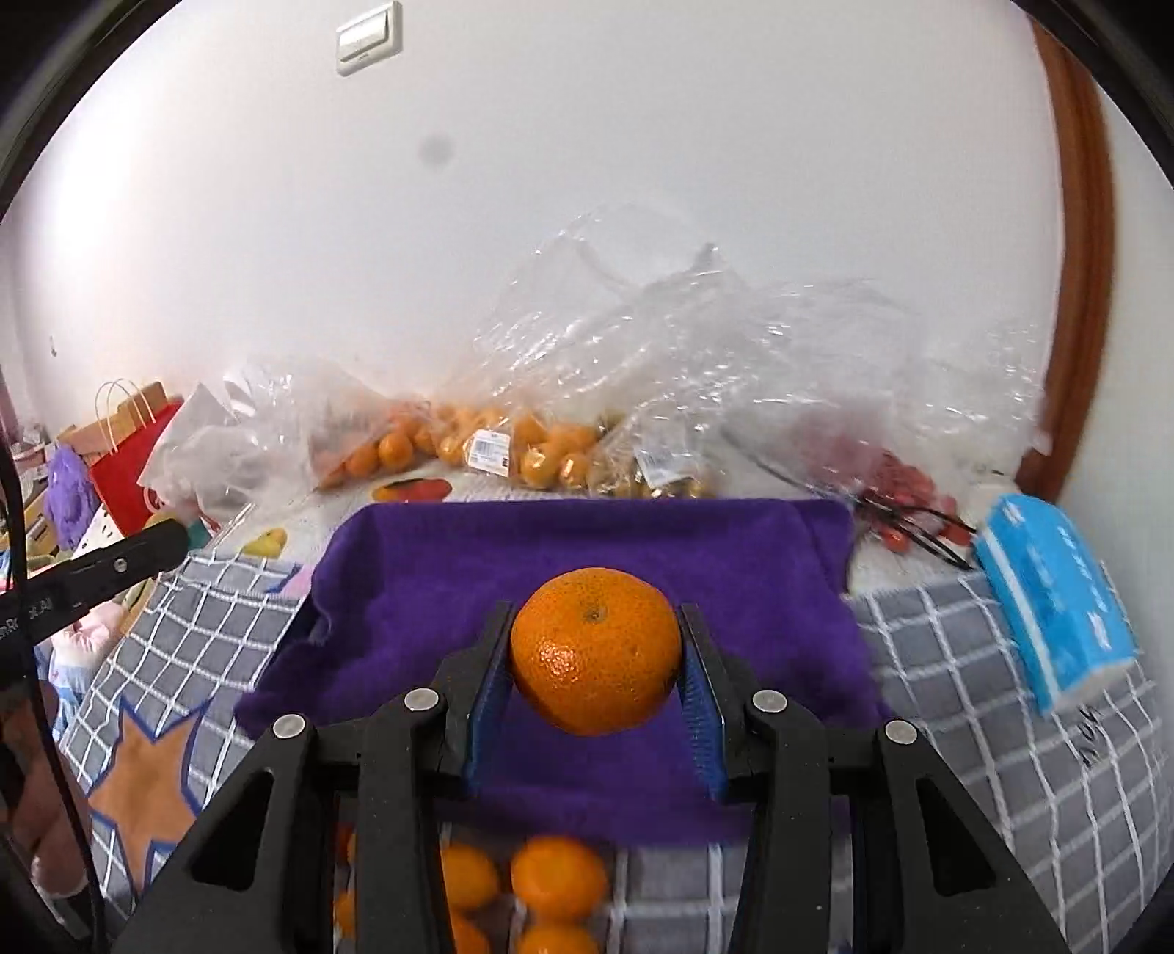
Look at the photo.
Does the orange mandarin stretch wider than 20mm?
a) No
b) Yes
b
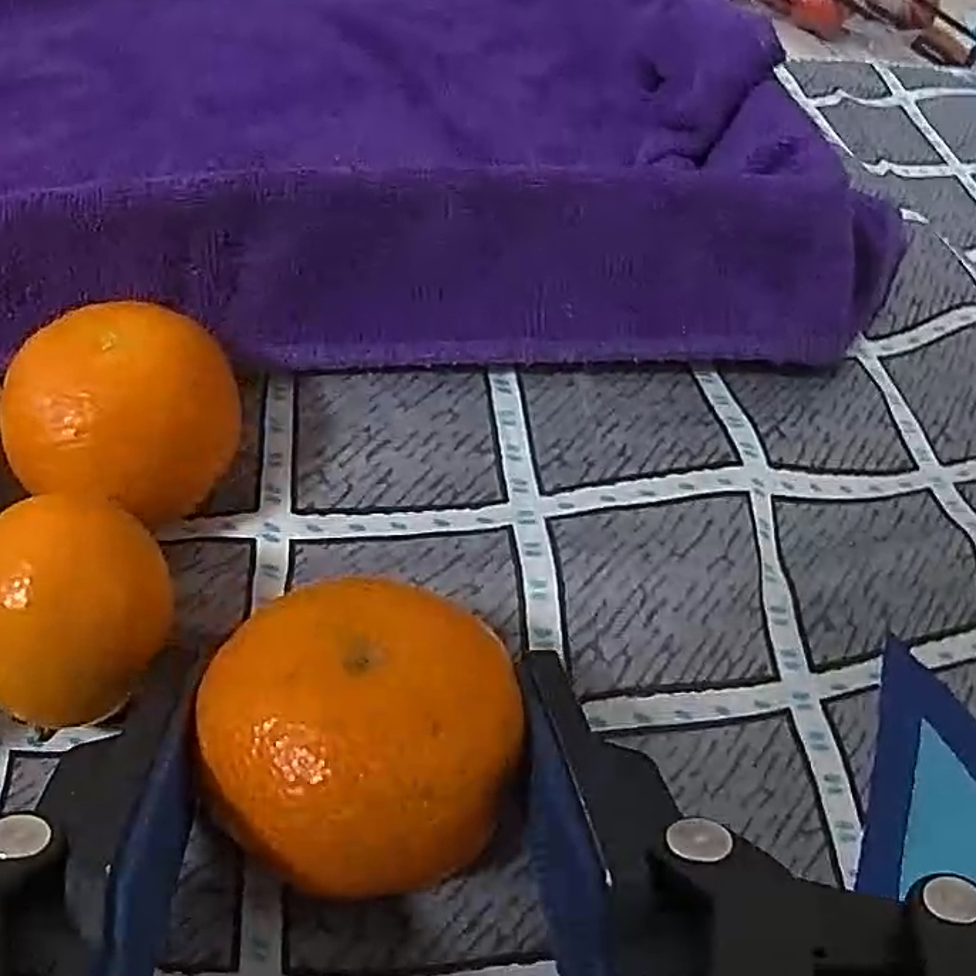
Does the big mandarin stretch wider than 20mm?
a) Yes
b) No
a
